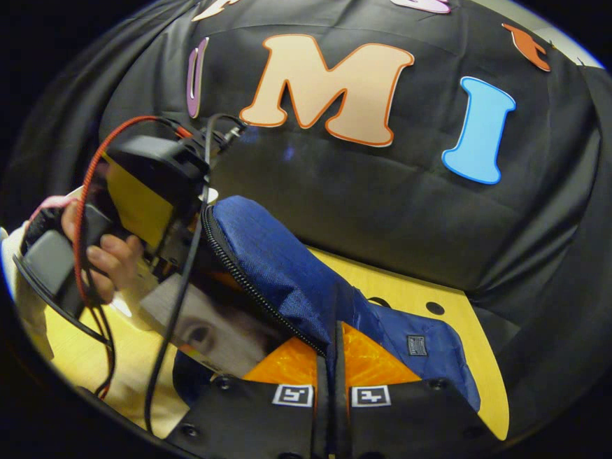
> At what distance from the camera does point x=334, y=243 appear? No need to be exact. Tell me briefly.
It's about 57 cm away.
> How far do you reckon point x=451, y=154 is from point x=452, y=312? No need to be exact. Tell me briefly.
roughly 42 cm
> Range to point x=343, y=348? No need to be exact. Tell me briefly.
I'd estimate 9 cm.
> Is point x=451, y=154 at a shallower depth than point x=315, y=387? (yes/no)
No
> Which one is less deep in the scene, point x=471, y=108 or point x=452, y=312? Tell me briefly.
point x=471, y=108
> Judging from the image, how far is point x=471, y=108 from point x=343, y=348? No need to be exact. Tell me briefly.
About 56 cm.
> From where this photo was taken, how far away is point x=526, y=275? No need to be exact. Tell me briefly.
The depth is 41 cm.
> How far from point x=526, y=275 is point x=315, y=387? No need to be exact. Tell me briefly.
Best guess: 73 cm.
